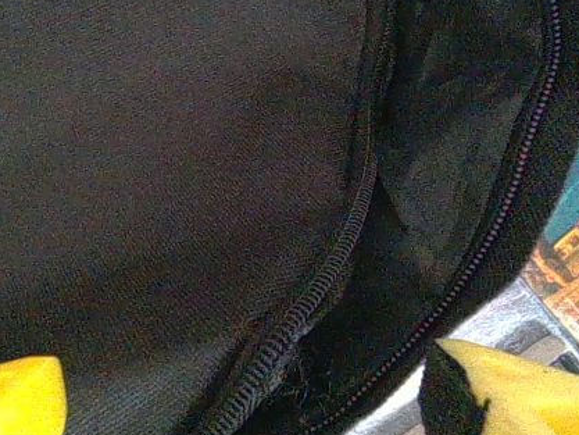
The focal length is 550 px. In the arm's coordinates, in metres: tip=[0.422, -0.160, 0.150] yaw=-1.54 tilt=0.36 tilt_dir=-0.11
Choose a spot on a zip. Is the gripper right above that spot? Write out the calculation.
Zip: at (556, 40)
Where the gripper would land: (230, 222)
Gap right in the picture ≈ 0.073 m
Gap up in the picture ≈ 0.059 m
Picture right, in the arm's axes = (cos(yaw), sin(yaw)) = (cos(-1.54), sin(-1.54)) = (0.031, -1.000)
Picture up, in the arm's axes = (-sin(yaw), cos(yaw)) = (1.000, 0.031)
Move = gap right × picture right + gap up × picture up = 0.073 × (0.031, -1.000) + 0.059 × (1.000, 0.031) = (0.061, -0.071) m
Target = tip + move = (0.422, -0.160) + (0.061, -0.071) = (0.483, -0.231) m
Length of the move = √(0.061² + (-0.071)²) = 0.094 m
Lined up (within 0.02 m)? 0.094 ≥ 0.02, so no
